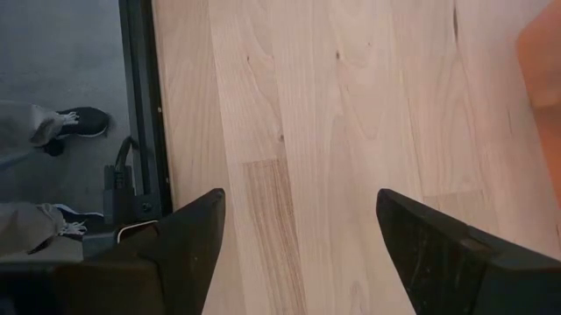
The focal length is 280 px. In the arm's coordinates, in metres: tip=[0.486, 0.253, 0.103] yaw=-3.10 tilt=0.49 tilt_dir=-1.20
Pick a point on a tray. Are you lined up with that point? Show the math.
Tray: pixel (546, 60)
Spot straight below the gripper: (317, 197)
Gap right in the picture ≈ 0.138 m
Gap up in the picture ≈ 0.082 m
Picture right, in the arm's axes = (cos(yaw), sin(yaw)) = (cos(-3.10), sin(-3.10)) = (-0.999, -0.042)
Picture up, in the arm's axes = (-sin(yaw), cos(yaw)) = (0.042, -0.999)
Move = gap right · picture right + gap up · picture up = 0.138 · (-0.999, -0.042) + 0.082 · (0.042, -0.999) = (-0.134, -0.088) m
Goal = tip + move = (0.486, 0.253) + (-0.134, -0.088) = (0.352, 0.165) m
Distance to move = √((-0.134)² + (-0.088)²) = 0.160 m
Lined up (within 0.02 m)? 0.160 ≥ 0.02, so no
